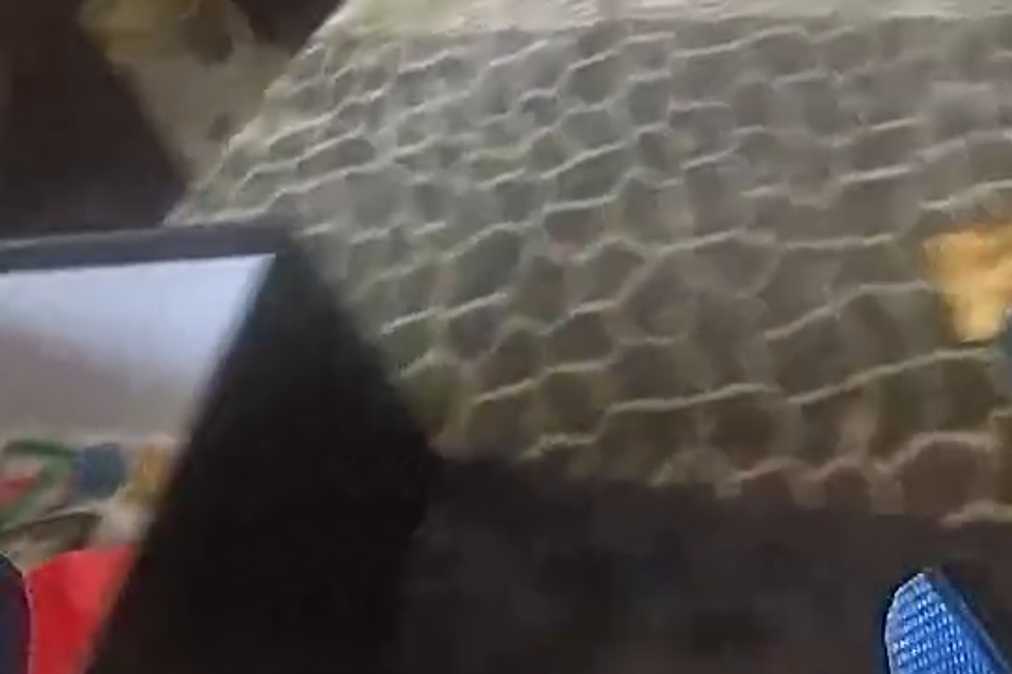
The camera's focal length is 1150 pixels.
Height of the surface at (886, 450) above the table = 0.0 centimeters
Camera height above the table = 30.6 centimeters
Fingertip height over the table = 19.8 centimeters
